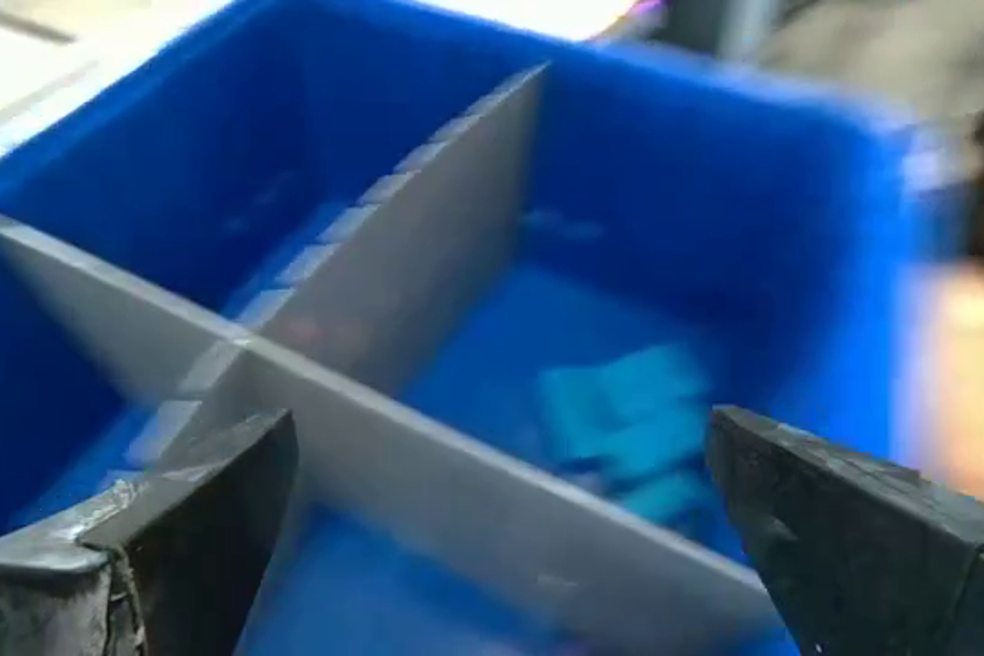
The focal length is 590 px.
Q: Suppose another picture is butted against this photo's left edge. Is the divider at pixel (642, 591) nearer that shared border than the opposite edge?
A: no
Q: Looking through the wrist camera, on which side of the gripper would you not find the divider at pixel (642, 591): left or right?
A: left
